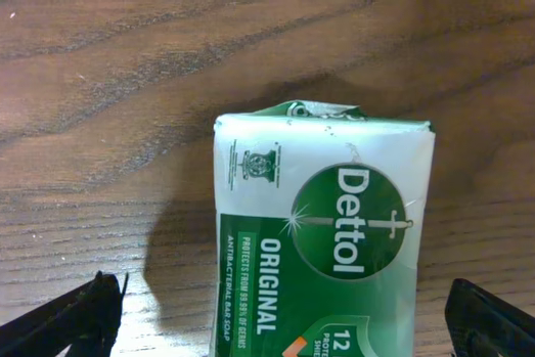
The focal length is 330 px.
How far would my fingertips travel in a straight line to get to the green Dettol soap packet located at (322, 235)? I need it in centimetres. Format: JSON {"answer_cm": 3.0}
